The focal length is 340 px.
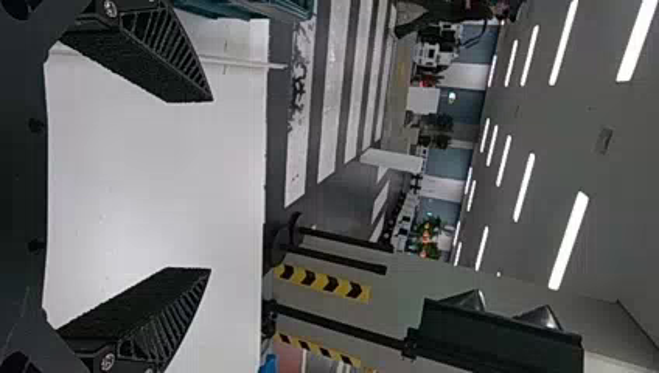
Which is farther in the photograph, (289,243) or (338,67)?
(338,67)

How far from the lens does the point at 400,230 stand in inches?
391.30

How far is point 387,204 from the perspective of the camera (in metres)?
9.43

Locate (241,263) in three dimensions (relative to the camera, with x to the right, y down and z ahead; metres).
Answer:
(-0.186, 0.166, 0.711)

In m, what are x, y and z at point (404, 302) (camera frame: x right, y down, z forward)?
(0.567, 0.886, 2.535)

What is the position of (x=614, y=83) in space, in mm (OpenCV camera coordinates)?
(2913, -1042, 3412)

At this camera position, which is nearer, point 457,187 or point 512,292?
point 512,292

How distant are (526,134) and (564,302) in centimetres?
467.9

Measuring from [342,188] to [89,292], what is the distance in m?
4.04

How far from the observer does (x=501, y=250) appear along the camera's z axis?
6.62m

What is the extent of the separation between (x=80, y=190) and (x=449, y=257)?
46.309 feet

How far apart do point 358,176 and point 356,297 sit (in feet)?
9.33

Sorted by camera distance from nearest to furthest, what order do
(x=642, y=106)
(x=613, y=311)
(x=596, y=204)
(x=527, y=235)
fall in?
(x=613, y=311), (x=642, y=106), (x=596, y=204), (x=527, y=235)

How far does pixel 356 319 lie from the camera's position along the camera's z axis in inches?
102.64

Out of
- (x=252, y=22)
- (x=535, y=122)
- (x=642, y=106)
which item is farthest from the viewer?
(x=535, y=122)

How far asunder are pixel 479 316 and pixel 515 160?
625.4 centimetres

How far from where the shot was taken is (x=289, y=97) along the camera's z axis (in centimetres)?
248.2

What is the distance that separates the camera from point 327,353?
2.77 m

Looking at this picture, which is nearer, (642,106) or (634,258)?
(634,258)

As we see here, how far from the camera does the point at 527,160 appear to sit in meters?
6.02

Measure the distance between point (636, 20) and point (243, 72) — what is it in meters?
4.28

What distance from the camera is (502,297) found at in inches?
104.30

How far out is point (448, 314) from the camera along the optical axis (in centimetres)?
169.0
